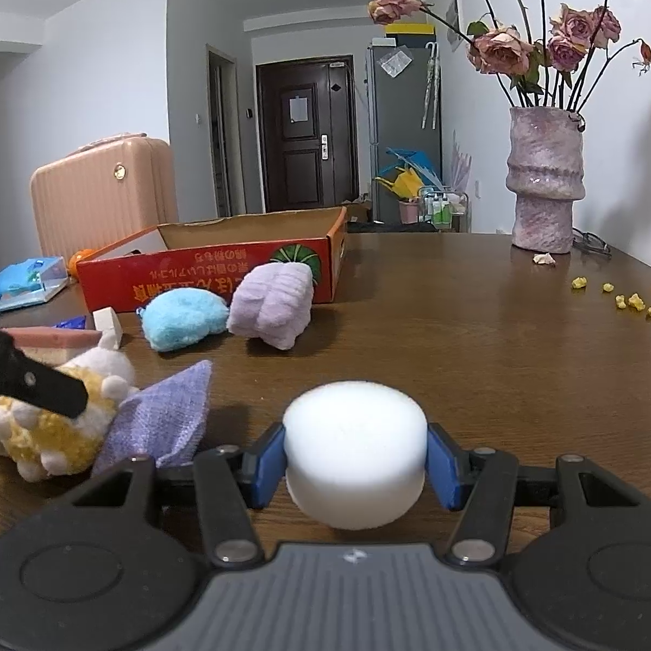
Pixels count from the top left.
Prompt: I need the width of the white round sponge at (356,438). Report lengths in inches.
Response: around 1.8 inches

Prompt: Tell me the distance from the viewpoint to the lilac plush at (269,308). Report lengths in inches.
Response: around 12.0 inches

